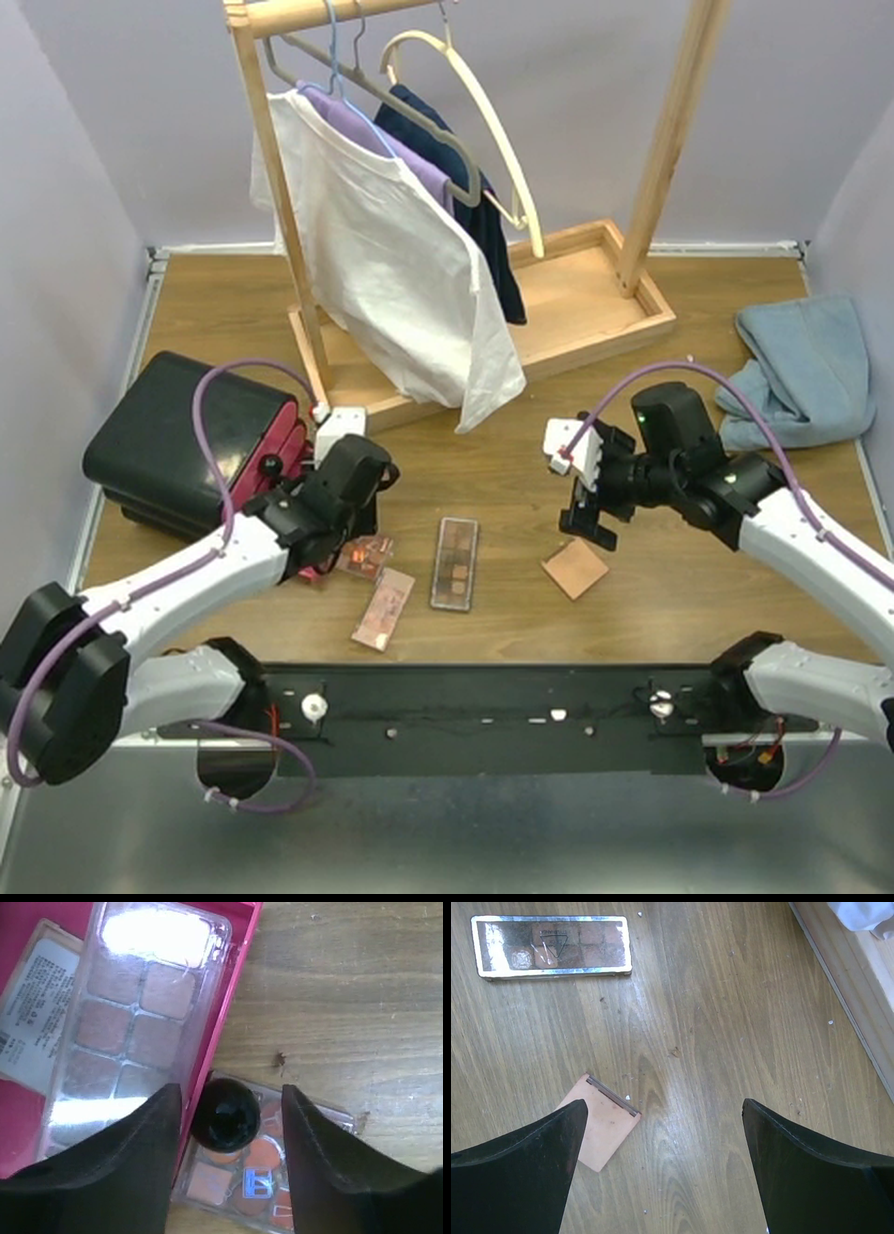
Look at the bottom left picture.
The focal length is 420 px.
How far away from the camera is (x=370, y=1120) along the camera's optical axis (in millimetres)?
198

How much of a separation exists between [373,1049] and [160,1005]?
100mm

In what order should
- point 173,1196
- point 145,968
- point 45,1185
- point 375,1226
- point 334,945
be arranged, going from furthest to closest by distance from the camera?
point 173,1196 → point 334,945 → point 145,968 → point 45,1185 → point 375,1226

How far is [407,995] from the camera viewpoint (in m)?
0.19

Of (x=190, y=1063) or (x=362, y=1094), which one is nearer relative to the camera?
(x=190, y=1063)

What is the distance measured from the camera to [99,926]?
15.7 cm

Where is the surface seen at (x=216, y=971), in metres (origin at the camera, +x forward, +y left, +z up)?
(0.163, 0.002, 0.038)

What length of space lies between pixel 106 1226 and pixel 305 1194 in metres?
0.04

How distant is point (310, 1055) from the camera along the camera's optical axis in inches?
7.69

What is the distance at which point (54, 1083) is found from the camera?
0.17 m

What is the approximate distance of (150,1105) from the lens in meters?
0.12

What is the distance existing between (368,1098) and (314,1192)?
0.451ft

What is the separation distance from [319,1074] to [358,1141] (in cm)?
10.6

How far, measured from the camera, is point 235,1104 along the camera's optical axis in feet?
0.55

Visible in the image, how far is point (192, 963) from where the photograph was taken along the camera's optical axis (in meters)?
0.16

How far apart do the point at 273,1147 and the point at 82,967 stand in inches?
4.52

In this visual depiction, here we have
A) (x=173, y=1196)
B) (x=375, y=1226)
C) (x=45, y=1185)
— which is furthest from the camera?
(x=173, y=1196)

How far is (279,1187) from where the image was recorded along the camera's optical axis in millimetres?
203

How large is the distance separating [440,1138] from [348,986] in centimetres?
8.7

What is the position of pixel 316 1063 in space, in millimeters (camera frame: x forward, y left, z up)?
(196, -45, 2)

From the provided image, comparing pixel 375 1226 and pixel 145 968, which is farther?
pixel 145 968

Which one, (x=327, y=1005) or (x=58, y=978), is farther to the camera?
(x=327, y=1005)

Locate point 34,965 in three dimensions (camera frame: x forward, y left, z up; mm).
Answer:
(169, 74, 41)
